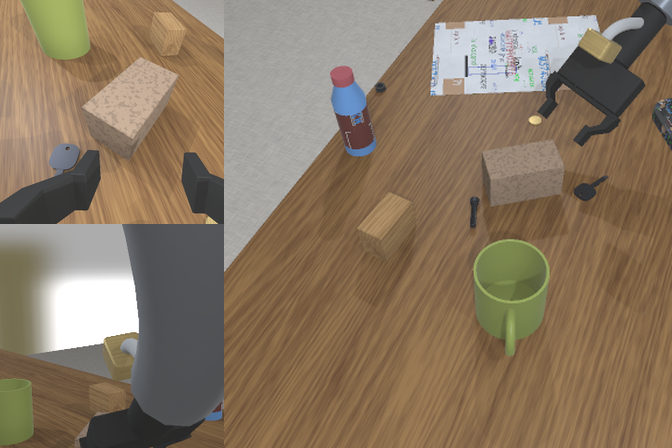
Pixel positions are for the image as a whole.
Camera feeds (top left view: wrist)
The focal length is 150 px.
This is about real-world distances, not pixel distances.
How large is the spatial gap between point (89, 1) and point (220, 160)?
48.3 cm

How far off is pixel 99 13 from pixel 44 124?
0.321 meters

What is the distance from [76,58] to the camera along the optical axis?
26.8cm

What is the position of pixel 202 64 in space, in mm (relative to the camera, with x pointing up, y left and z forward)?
(94, -176, 258)

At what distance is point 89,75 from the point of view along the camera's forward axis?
242 millimetres

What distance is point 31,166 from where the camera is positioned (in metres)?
0.164

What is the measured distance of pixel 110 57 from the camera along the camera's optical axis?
0.886ft

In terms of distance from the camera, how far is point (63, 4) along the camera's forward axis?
0.207 meters

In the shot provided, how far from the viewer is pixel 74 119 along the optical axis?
0.195 m

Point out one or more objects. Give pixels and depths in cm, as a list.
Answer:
- mug (59, 26): 22.5 cm
- box (129, 106): 13.3 cm
- block (167, 33): 23.7 cm
- key (64, 157): 16.3 cm

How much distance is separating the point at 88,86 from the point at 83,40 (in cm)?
8.5

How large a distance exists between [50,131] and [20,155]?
3.5 cm

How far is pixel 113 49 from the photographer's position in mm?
285

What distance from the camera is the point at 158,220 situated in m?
0.126

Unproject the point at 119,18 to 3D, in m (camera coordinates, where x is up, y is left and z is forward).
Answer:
(0.230, -0.022, 0.366)
